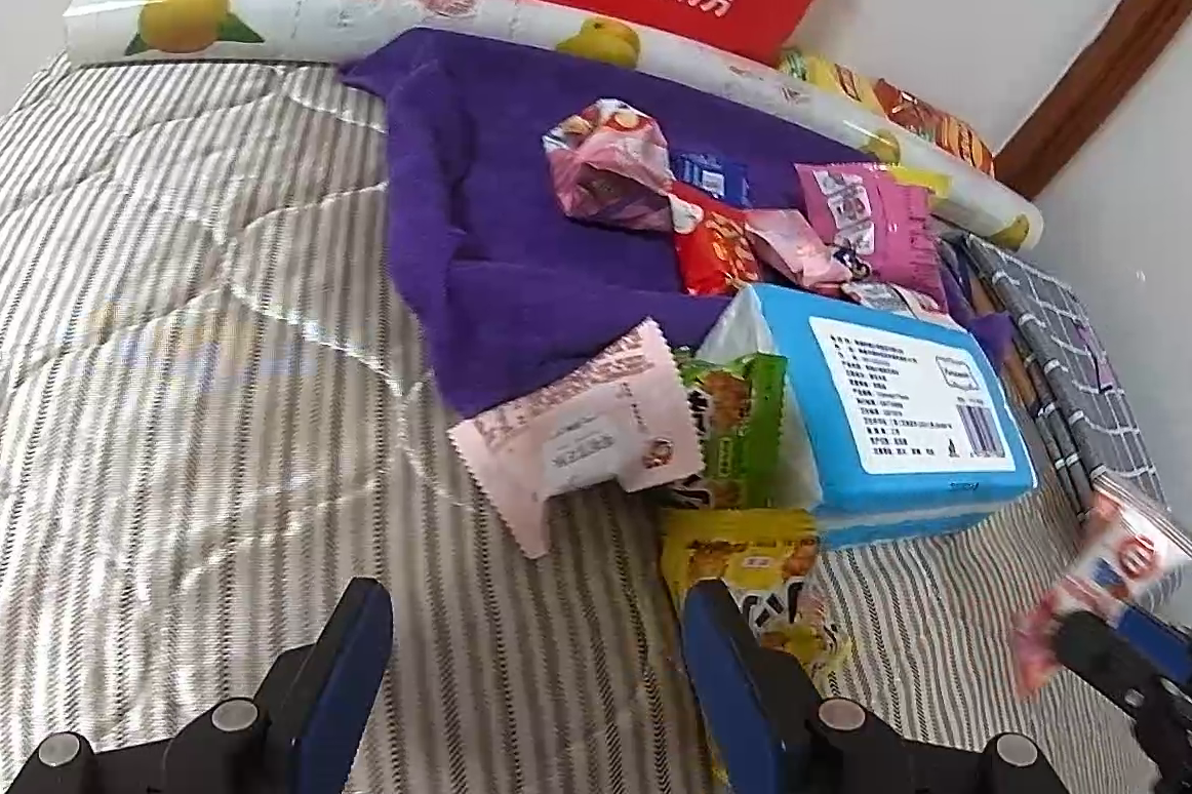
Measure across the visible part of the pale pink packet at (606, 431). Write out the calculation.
Actual size ≈ 7.2 cm
Opposite edges: (487, 497), (684, 389)
Apparent size = √((684 − 487)² + (497 − 389)²) = 225 px
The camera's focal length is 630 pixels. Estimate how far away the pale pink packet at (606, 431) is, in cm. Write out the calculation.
Distance from the camera = focal length × actual size ÷ apparent size = 630 × 7.2 ÷ 225 = 20.2 cm
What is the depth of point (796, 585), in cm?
15.8
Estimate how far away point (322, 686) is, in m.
0.082
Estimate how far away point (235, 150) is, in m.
0.261
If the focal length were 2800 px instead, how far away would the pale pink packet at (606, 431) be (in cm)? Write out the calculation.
Distance from the camera = focal length × actual size ÷ apparent size = 2800 × 7.2 ÷ 225 = 89.6 cm
